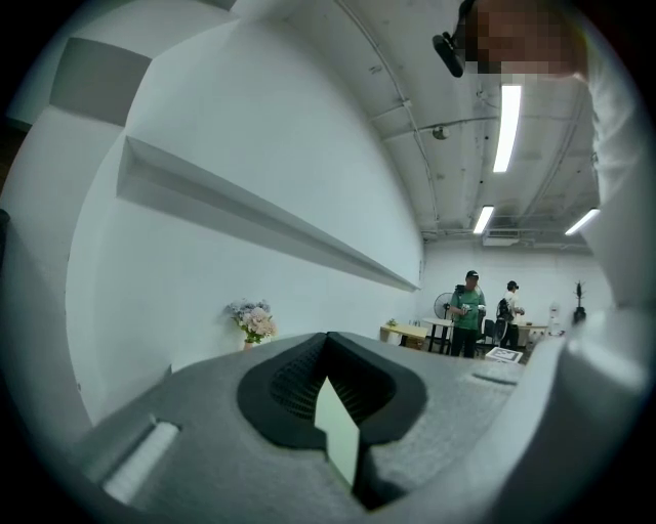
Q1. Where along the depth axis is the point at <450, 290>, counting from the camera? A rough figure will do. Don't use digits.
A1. Three hundred sixty-four centimetres

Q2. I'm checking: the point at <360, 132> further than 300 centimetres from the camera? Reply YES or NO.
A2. NO

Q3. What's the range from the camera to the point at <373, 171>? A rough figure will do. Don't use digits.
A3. One hundred thirty-nine centimetres

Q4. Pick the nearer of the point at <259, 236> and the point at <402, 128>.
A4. The point at <259, 236>

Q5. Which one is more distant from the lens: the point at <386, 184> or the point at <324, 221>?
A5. The point at <386, 184>

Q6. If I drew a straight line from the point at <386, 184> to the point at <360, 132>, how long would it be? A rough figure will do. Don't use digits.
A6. Sixty-nine centimetres

